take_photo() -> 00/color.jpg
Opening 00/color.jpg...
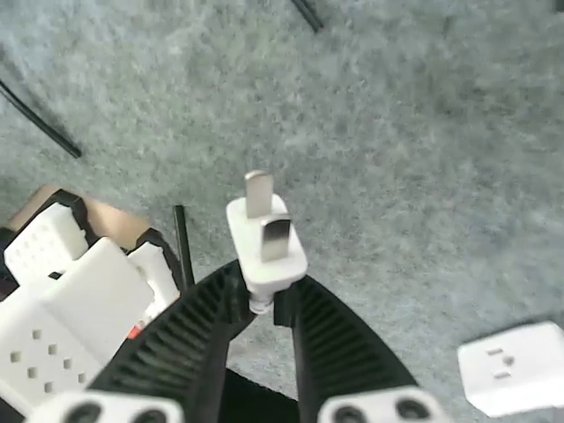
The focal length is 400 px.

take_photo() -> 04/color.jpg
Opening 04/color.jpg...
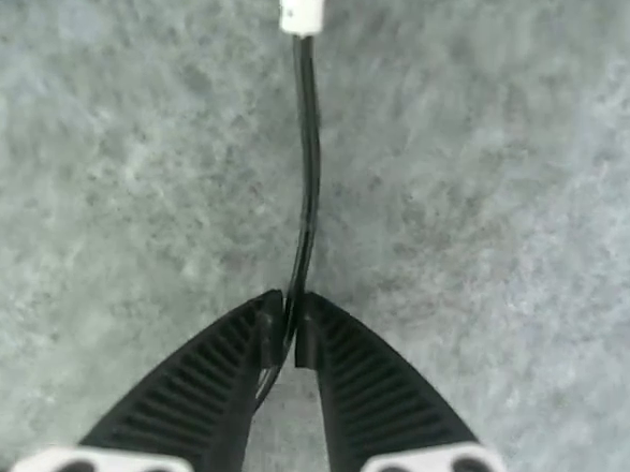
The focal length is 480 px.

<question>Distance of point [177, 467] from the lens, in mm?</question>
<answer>About 74 mm.</answer>
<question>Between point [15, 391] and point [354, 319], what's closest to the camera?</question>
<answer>Point [354, 319].</answer>
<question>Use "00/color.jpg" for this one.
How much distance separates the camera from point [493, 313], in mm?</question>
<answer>About 197 mm.</answer>
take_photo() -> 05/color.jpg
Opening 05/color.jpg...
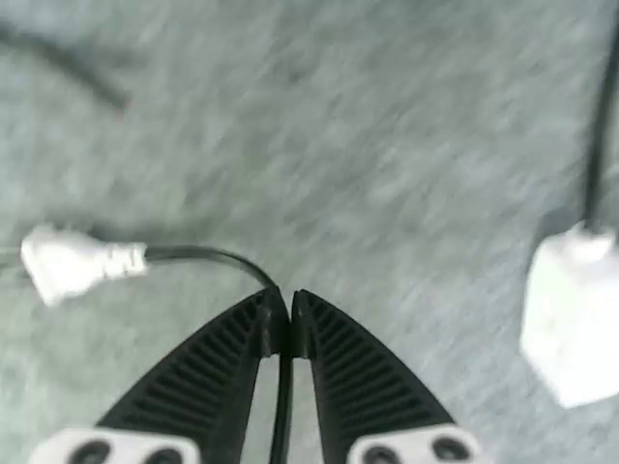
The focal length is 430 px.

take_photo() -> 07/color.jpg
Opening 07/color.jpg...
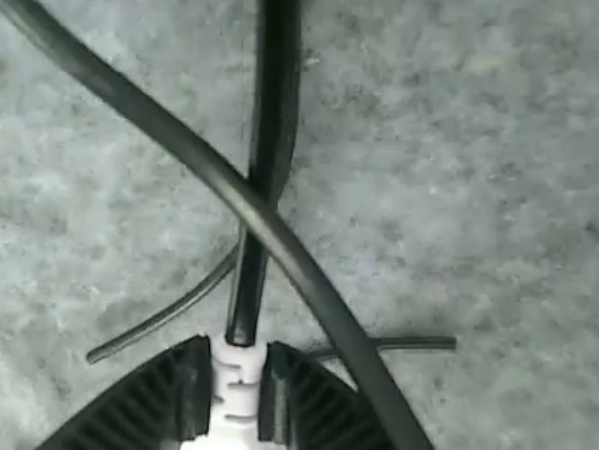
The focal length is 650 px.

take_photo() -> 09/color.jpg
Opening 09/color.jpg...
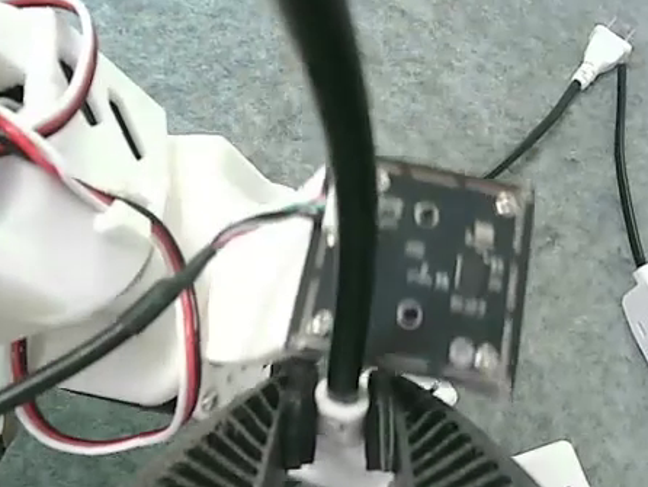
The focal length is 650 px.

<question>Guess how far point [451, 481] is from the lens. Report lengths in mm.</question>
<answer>About 91 mm.</answer>
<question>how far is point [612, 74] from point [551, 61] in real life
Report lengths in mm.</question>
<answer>About 35 mm.</answer>
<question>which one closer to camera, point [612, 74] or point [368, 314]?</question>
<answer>Point [368, 314].</answer>
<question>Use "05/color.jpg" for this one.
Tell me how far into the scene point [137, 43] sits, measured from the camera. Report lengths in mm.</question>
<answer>About 128 mm.</answer>
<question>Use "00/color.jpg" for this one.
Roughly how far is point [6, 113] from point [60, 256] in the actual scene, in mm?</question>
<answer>About 78 mm.</answer>
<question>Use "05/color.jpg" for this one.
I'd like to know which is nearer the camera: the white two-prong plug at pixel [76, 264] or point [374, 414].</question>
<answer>Point [374, 414].</answer>
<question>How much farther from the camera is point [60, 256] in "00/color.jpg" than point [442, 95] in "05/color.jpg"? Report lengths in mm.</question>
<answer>87 mm.</answer>
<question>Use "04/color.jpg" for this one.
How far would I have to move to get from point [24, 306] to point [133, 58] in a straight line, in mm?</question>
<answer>About 70 mm.</answer>
